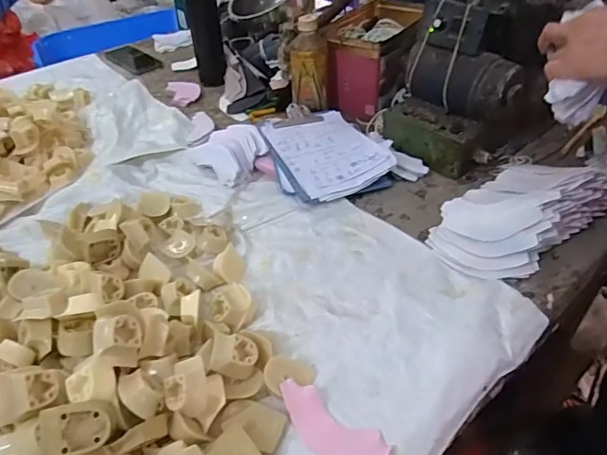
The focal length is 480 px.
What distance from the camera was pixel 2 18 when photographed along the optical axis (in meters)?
2.101

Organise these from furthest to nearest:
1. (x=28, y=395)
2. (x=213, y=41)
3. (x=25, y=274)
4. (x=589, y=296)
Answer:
(x=213, y=41)
(x=589, y=296)
(x=25, y=274)
(x=28, y=395)

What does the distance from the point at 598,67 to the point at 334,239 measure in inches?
13.86

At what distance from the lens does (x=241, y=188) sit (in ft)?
2.431

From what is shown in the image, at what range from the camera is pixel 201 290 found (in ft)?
1.872

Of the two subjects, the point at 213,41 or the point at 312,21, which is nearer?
the point at 312,21

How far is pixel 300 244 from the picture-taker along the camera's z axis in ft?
2.104

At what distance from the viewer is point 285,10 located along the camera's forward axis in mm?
1016

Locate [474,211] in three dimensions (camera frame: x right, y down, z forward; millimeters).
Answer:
(218, -21, 610)

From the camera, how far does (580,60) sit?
510 millimetres

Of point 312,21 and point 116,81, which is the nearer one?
point 312,21

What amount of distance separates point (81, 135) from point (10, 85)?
0.357 m

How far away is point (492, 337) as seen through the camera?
1.654 feet

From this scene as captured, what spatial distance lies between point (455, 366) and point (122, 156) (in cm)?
63.9

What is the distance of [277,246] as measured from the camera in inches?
25.27

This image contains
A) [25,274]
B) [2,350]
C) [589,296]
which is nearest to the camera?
[2,350]

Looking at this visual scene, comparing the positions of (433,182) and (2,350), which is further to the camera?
(433,182)

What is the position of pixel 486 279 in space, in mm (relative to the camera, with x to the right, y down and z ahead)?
(216, 61, 568)

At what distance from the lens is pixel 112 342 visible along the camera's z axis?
40.8 cm

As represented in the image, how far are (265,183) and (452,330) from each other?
0.368 meters

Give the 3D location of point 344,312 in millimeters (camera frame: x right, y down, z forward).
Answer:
(48, 99, 552)

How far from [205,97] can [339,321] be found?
0.661 meters

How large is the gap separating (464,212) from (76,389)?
483 millimetres
